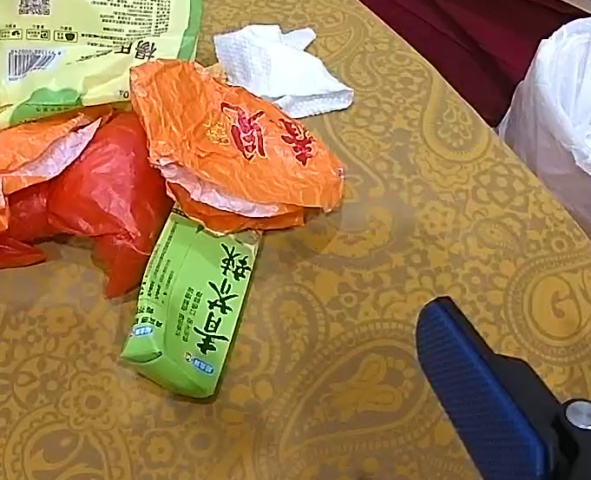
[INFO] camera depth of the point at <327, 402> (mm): 261
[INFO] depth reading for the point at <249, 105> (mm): 289
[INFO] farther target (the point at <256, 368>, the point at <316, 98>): point at <316, 98>
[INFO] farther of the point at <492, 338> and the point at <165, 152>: point at <492, 338>
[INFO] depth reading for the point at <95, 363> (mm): 266
